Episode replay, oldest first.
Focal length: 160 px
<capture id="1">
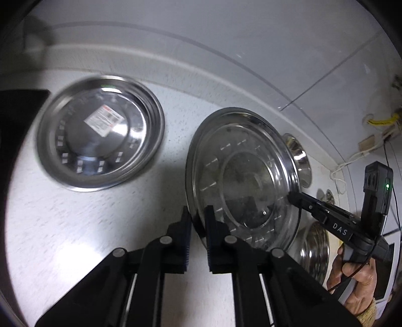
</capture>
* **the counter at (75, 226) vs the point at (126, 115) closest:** The counter at (75, 226)
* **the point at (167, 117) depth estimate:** 8.1 inches
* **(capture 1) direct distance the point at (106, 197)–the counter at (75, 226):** 1.9 inches
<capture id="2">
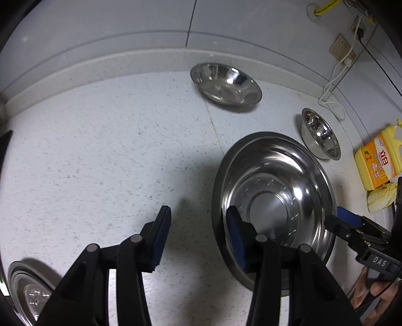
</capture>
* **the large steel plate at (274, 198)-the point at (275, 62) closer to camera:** The large steel plate at (274, 198)
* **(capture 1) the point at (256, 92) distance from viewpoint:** 9.3 inches
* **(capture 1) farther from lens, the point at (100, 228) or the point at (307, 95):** The point at (307, 95)
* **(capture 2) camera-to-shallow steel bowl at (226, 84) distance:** 9.9 inches
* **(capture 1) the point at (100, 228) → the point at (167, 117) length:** 6.5 inches
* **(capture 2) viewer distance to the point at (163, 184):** 6.1 inches
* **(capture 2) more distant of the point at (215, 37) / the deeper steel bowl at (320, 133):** The deeper steel bowl at (320, 133)
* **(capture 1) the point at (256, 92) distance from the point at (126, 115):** 8.5 inches
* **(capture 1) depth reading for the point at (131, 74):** 7.6 inches
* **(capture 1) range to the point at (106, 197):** 5.4 inches
